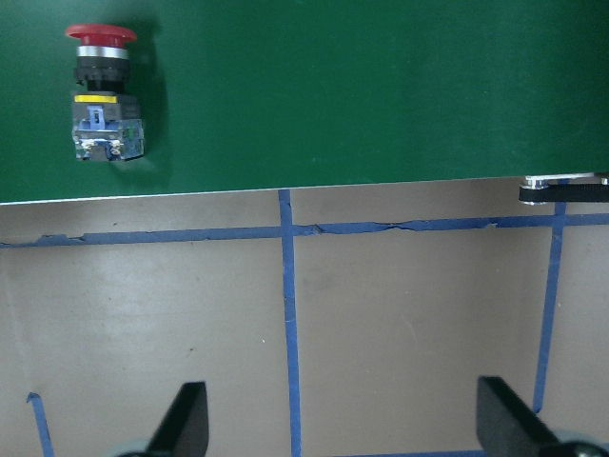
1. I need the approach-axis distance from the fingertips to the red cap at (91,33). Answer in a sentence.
For the fingertips to be even with the red cap at (91,33), the arm must advance 0.114 meters.
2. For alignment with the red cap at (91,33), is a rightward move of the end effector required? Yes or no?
no
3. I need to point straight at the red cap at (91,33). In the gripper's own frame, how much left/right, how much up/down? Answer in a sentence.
To line the gripper up with the red cap at (91,33) in its own frame, it should move 0.139 meters to the left and 0.164 meters up.
